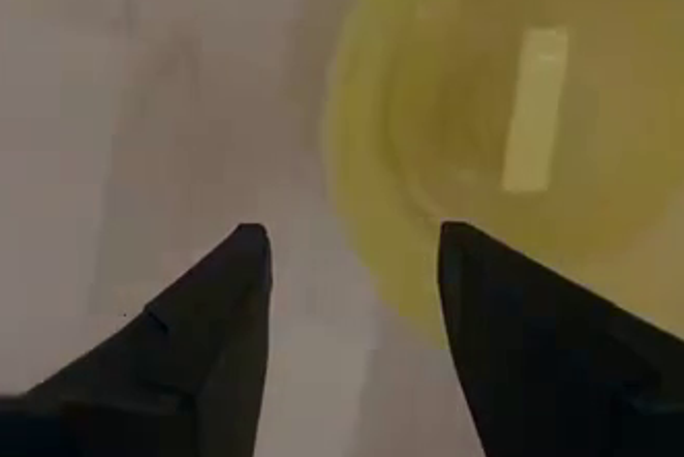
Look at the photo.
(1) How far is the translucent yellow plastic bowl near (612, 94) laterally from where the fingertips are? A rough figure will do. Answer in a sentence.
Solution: Measured sideways from the fingers, the position of the translucent yellow plastic bowl near (612, 94) is 8 centimeters right.
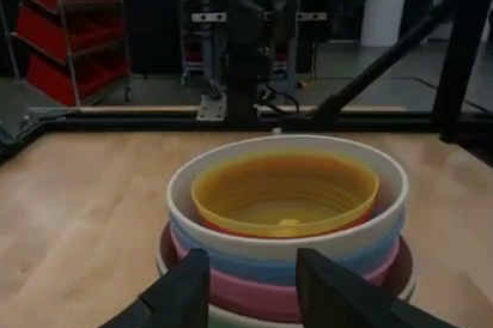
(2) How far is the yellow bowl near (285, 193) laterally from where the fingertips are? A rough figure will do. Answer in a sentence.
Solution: Measured sideways from the fingers, the position of the yellow bowl near (285, 193) is 4 centimeters right.
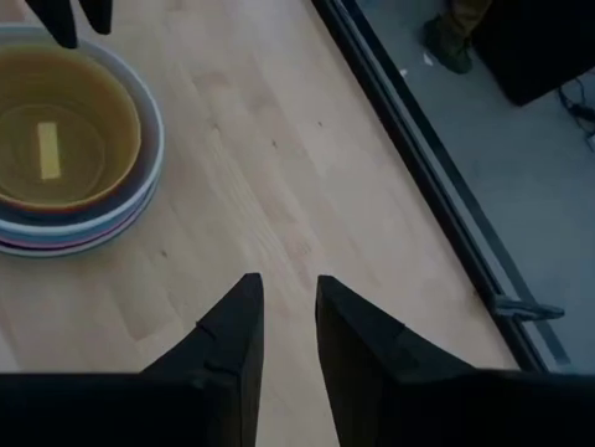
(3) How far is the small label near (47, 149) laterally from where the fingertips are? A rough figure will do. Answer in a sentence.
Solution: Measured sideways from the fingers, the position of the small label near (47, 149) is 16 centimeters left.
